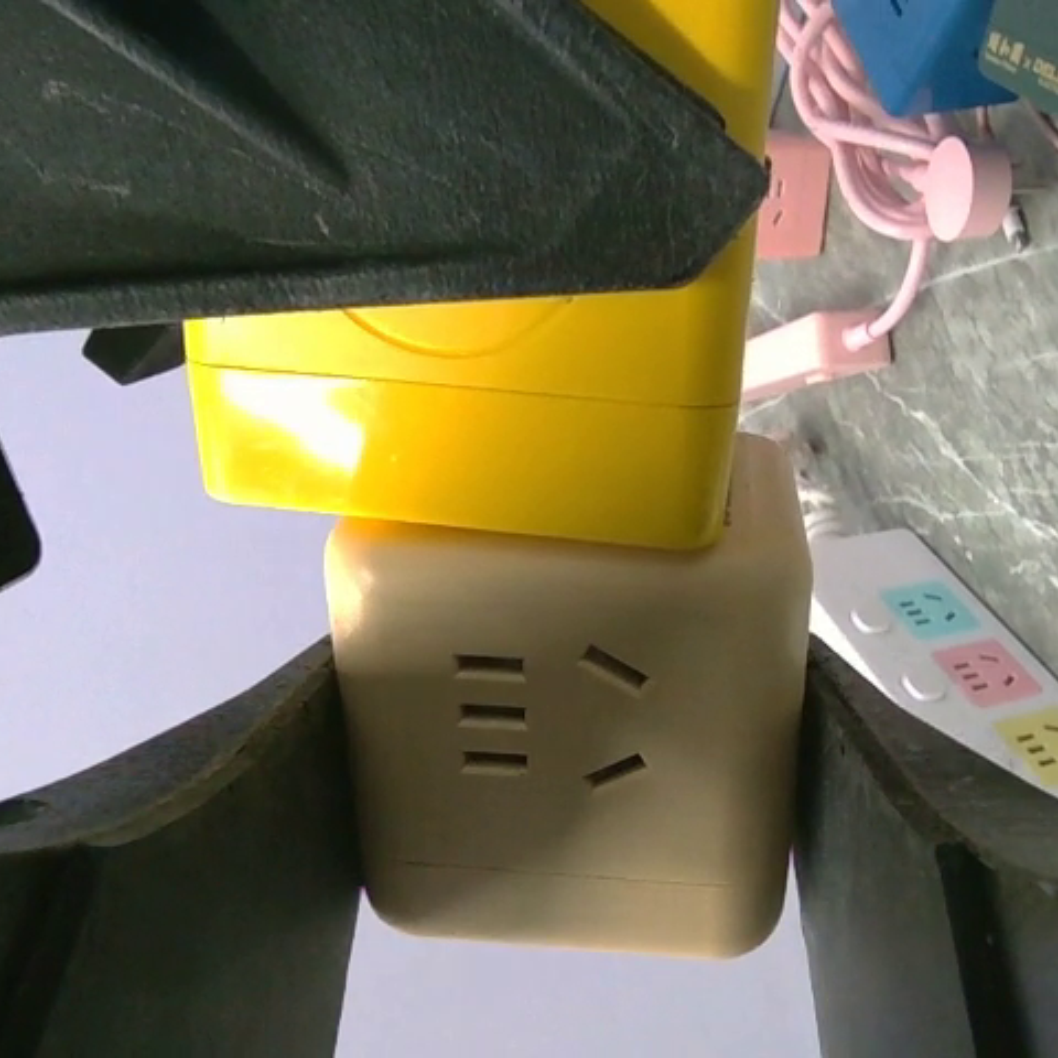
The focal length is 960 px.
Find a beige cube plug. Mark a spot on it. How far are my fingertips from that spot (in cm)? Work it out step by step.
Where the fingertips would meet: pixel (593, 646), depth ≈ 14.9 cm
Beige cube plug: pixel (574, 673), depth ≈ 10.8 cm
Forward = object depth − fingertip depth = 10.8 − 14.9 = -4.1 cm
Right of the fingertips ≈ -0.1 cm
Down from the fingertips ≈ -0.2 cm
Distance = √(forward² + right² + down²) = √((-4.1)² + (-0.1)² + (-0.2)²) = 4.1 cm
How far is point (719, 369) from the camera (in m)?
0.09
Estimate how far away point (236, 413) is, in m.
0.10
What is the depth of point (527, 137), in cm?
7.9
